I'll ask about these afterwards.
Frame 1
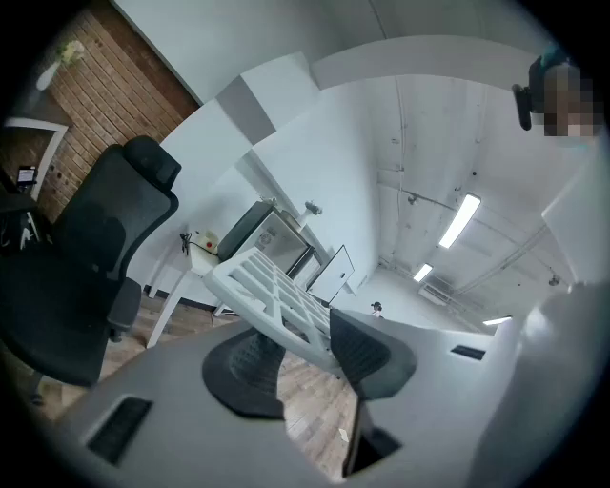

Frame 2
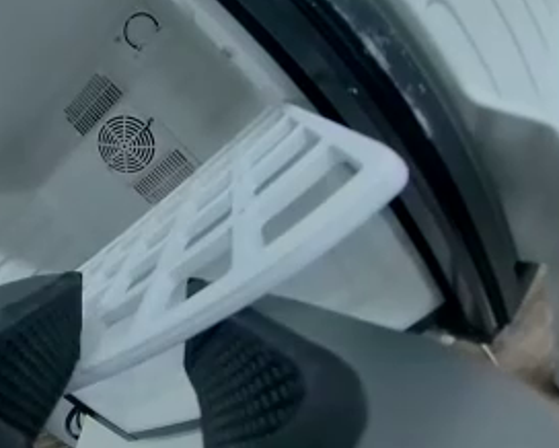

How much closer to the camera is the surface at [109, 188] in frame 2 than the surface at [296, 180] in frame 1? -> 84 cm
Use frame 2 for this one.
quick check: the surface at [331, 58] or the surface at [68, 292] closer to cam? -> The surface at [68, 292]
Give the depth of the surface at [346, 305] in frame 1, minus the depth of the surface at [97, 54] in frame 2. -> 423 cm
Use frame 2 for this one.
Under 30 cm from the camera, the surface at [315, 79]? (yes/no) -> Yes
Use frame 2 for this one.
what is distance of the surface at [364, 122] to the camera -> Approx. 15 cm
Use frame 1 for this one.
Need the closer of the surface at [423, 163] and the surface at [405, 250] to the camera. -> The surface at [423, 163]
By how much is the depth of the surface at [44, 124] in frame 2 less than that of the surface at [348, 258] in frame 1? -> 205 cm
